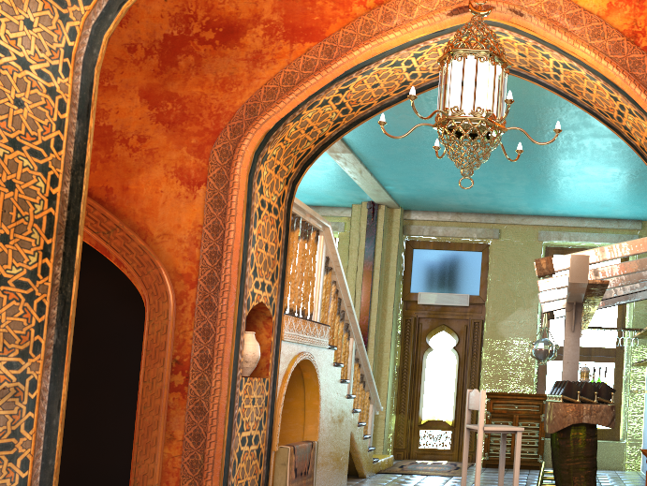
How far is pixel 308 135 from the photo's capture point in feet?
25.0

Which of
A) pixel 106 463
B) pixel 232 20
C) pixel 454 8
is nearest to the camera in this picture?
pixel 454 8

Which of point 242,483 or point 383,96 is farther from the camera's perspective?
point 383,96

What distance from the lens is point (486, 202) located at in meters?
13.4

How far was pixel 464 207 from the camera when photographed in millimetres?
13883

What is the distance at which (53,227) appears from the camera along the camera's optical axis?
4677 millimetres

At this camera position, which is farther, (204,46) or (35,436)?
(204,46)

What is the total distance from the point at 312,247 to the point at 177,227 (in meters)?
2.22

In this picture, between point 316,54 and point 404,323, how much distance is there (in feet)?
26.6

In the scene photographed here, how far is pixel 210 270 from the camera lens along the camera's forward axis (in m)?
6.90

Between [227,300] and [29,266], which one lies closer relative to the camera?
[29,266]

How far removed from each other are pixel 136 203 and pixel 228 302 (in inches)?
45.0

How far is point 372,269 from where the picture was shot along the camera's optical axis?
45.9 ft

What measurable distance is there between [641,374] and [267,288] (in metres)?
8.22

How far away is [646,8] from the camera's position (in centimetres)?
628

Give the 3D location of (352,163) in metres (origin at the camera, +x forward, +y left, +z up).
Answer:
(11.75, -0.39, 1.11)

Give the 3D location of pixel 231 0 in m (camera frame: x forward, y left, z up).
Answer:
(7.25, 0.71, 1.94)

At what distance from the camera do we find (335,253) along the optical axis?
9568 millimetres

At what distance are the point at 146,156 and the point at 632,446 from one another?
953 centimetres

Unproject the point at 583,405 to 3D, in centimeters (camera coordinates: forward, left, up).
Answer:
(706, -236, -150)

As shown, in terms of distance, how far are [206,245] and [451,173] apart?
5.66 meters

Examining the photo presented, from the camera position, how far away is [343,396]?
32.8 feet

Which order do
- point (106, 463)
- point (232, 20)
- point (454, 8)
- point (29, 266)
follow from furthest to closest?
point (106, 463), point (232, 20), point (454, 8), point (29, 266)
